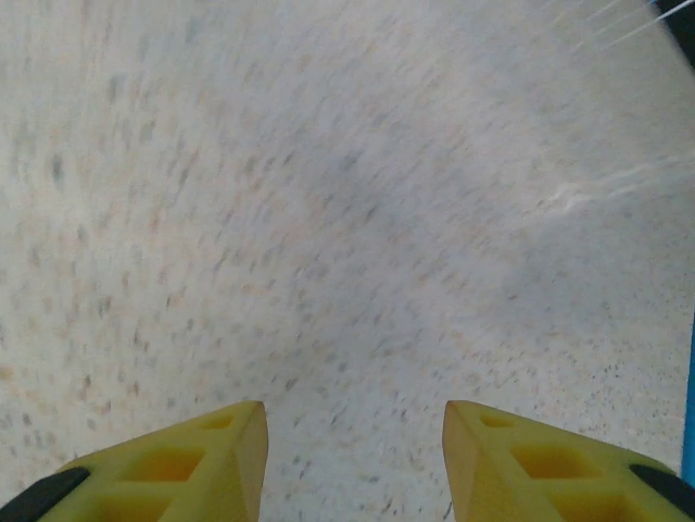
[request] Is distance camera to point (87, 235) smaller than 9 centimeters?
[reply] No.
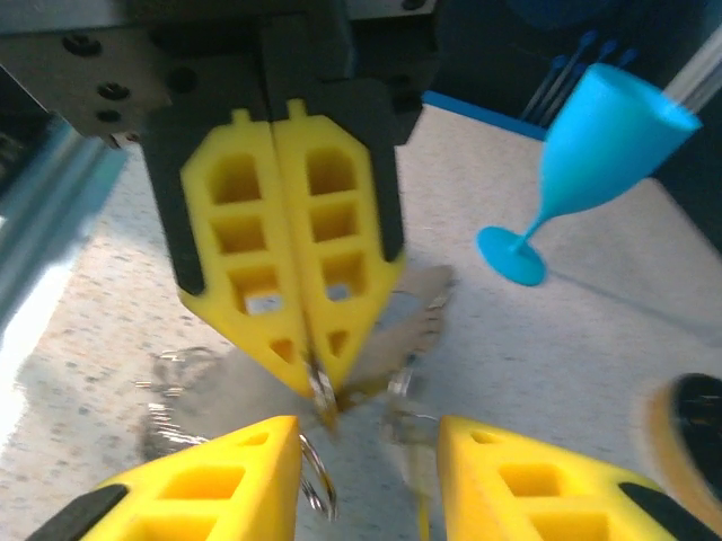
[request] Is distance camera to point (331, 56) smaller than 5 centimeters?
[reply] No.
